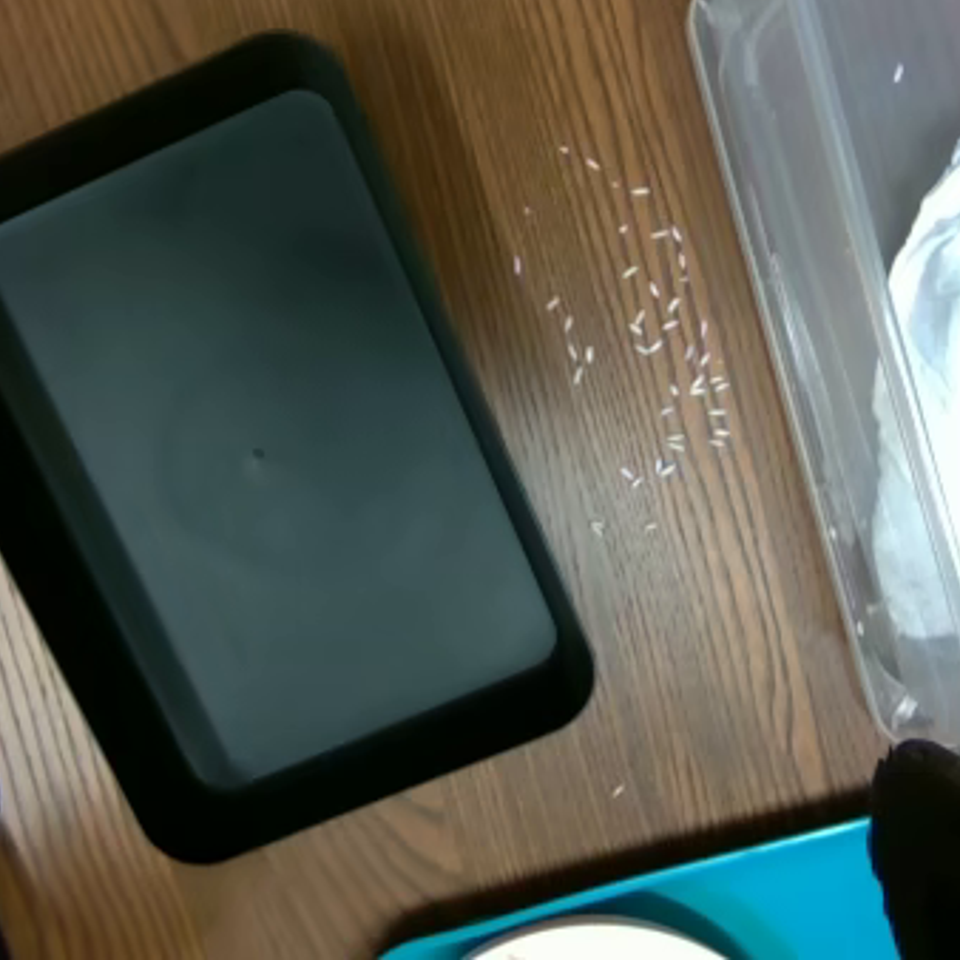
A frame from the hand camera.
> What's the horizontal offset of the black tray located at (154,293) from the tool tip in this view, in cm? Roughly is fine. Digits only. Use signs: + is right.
-11
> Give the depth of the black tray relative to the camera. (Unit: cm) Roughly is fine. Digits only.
36
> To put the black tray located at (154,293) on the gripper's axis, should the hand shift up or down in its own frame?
down
